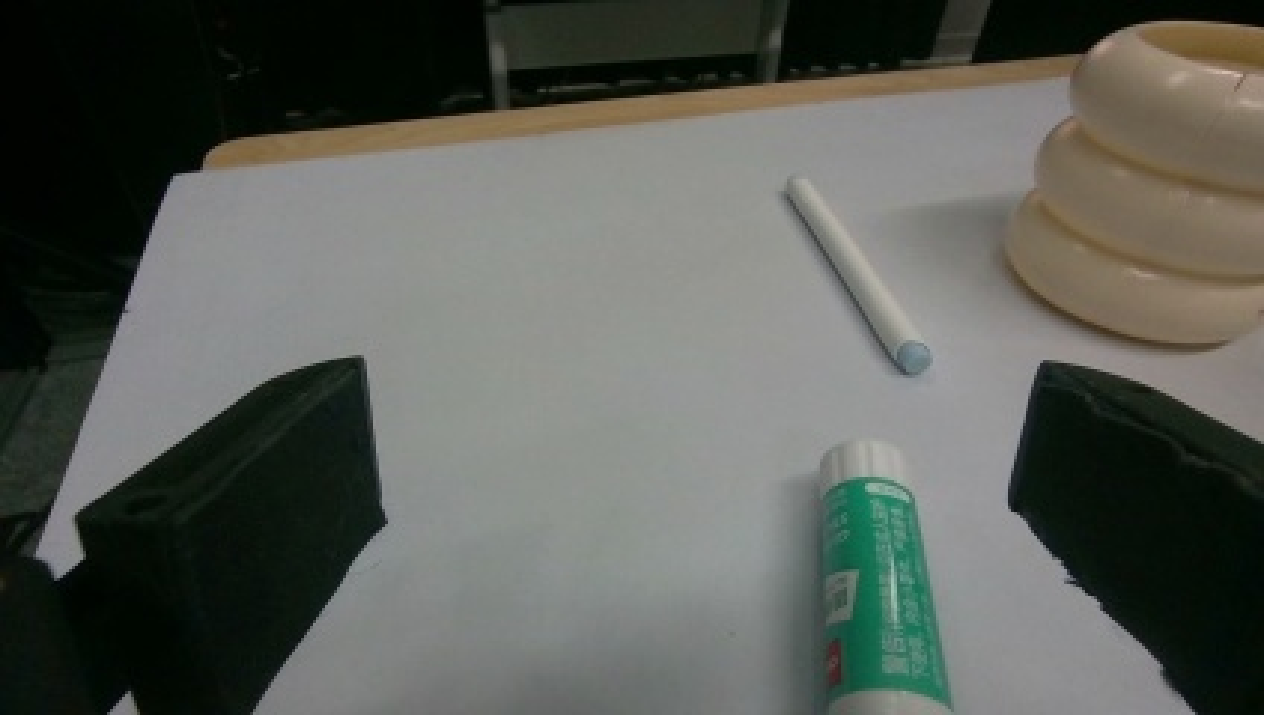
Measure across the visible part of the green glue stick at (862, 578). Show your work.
Real span ≈ 2.4 cm
Edges: (823, 580), (927, 577)
Span in the image = sqrt((927 - 823)^2 + (580 - 577)^2) = 104 px
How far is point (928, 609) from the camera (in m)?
0.144
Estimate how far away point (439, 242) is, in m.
0.298
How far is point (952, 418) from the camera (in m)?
0.221
